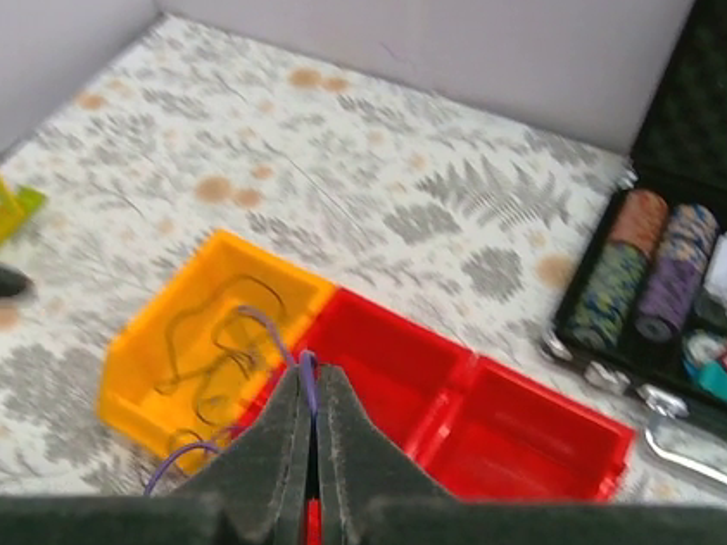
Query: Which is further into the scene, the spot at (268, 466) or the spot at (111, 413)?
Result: spot at (111, 413)
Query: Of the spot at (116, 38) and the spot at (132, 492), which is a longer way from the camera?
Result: spot at (116, 38)
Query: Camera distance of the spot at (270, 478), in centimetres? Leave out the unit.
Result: 8.3
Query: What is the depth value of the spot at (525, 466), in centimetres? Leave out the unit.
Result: 52.9
